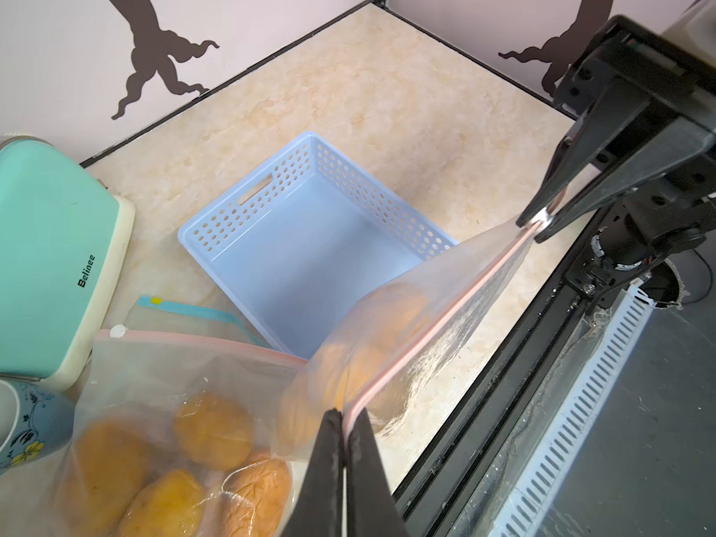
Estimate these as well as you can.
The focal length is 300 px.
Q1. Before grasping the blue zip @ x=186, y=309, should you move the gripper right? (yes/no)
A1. no

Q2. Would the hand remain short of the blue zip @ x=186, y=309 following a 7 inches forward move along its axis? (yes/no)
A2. yes

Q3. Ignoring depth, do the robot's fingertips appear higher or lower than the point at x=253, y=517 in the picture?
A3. higher

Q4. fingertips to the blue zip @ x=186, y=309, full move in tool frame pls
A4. 8.7 inches left, 6.8 inches down and 11.6 inches forward

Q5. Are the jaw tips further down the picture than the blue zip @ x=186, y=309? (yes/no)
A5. yes

